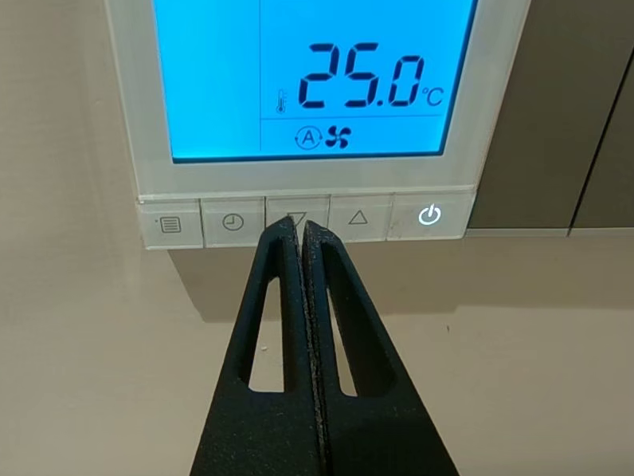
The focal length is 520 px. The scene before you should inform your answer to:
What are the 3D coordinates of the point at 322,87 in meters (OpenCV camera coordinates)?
(0.001, -0.033, 0.116)

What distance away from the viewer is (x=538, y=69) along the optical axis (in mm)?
123

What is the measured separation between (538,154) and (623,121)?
0.065ft

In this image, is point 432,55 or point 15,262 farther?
point 15,262

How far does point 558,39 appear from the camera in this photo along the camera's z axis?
12.0 centimetres

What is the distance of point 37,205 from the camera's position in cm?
14.0

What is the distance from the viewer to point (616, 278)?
18.8 cm

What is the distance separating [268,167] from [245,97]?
0.70 inches

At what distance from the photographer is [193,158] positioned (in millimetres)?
120

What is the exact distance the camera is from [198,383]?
193mm

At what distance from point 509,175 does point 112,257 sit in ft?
0.377

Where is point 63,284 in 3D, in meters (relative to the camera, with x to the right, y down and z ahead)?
(-0.082, 0.015, 0.157)

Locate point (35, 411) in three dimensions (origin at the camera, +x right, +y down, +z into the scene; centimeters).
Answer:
(-11.1, 6.8, 19.0)

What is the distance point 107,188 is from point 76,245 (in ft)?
0.076

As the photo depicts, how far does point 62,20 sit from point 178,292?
0.283 feet

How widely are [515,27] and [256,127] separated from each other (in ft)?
0.191

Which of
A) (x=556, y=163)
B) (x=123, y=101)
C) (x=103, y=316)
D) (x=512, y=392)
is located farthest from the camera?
(x=512, y=392)

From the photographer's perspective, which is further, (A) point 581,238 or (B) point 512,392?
(B) point 512,392

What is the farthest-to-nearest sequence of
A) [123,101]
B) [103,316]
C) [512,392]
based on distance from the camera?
[512,392] > [103,316] > [123,101]

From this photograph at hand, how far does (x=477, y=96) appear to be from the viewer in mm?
122

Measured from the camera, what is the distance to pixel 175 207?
126 millimetres

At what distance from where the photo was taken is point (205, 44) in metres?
0.106
